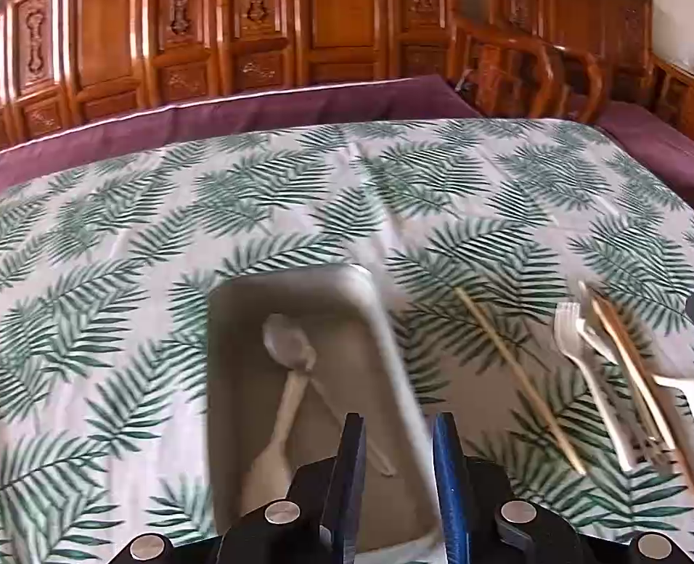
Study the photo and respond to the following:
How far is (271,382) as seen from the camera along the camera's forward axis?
0.313m

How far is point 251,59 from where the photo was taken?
45.00 inches

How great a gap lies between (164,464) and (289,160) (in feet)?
1.391

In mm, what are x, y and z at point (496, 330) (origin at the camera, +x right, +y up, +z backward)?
(123, -39, -352)

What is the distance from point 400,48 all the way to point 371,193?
90.7 cm

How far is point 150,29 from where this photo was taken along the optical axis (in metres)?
1.043

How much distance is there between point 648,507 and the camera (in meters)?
0.224

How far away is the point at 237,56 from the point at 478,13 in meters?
0.755

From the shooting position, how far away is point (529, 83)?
869 millimetres

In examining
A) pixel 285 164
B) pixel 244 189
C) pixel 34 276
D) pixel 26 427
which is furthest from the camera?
pixel 285 164

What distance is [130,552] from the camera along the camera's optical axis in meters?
0.066

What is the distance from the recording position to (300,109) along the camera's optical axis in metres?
1.026

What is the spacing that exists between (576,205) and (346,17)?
95.3 centimetres

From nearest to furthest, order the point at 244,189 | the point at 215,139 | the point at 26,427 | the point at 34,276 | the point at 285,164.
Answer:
the point at 26,427 → the point at 34,276 → the point at 244,189 → the point at 285,164 → the point at 215,139

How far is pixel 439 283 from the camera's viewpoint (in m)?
0.396

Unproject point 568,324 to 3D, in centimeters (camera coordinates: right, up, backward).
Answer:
(18.2, -3.4, -33.5)

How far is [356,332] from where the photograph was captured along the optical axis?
347 millimetres

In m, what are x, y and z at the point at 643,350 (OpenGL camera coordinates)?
(0.261, -0.058, -0.330)

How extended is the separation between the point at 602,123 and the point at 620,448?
1.034m

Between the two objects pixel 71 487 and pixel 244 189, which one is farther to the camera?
pixel 244 189

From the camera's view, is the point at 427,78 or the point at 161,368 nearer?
the point at 161,368

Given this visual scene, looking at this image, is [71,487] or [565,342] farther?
[565,342]

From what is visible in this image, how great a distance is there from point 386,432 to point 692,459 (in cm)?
24.1
